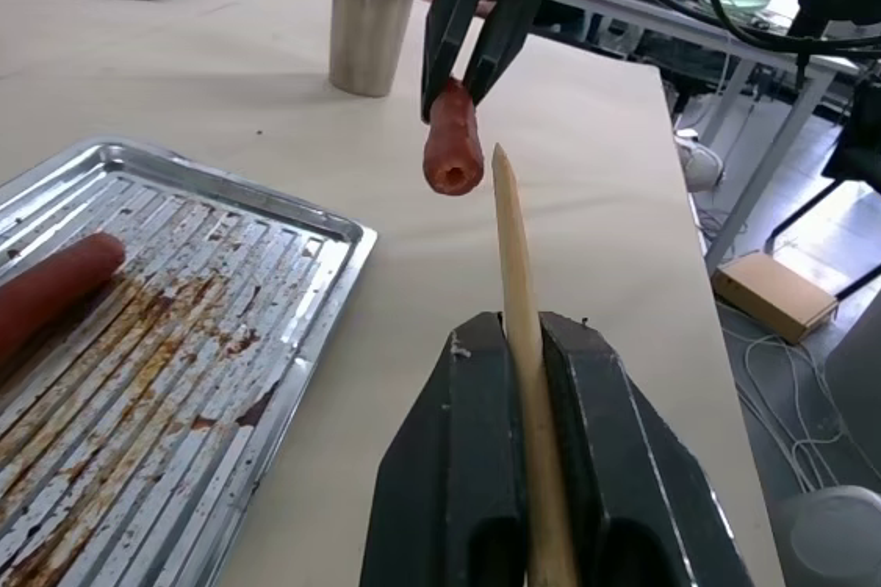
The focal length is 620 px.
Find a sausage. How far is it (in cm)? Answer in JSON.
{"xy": [453, 152], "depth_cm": 18.0}
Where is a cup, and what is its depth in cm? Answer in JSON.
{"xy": [373, 2], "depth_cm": 41.0}
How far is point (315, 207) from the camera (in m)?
0.293
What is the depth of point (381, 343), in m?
0.242
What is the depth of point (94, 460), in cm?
17.3
